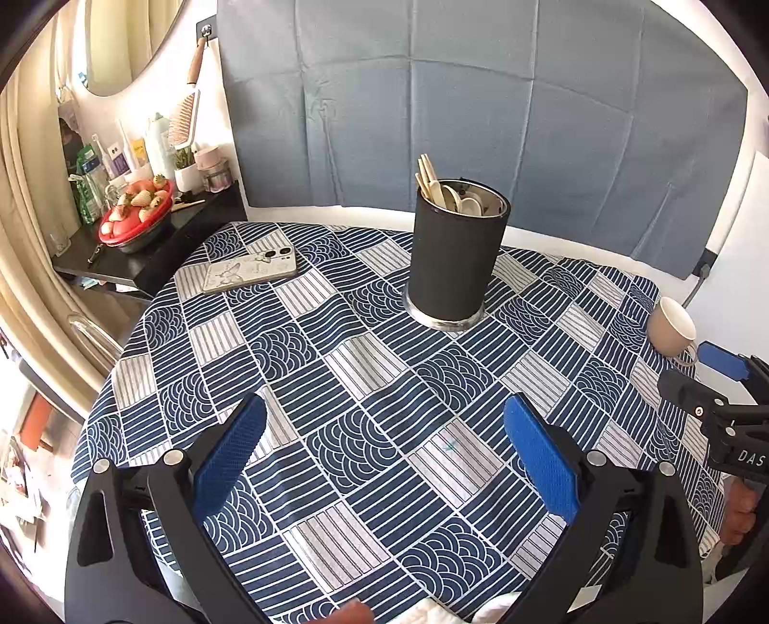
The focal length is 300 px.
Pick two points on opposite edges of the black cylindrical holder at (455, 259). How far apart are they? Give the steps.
Real size ≈ 9.8 cm
Opposite edges: (412, 249), (495, 260)
Size in pixels = √((495 − 412)² + (260 − 249)²) = 84 px
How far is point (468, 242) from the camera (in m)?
0.290
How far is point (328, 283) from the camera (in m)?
0.426
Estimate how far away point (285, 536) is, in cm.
20.5
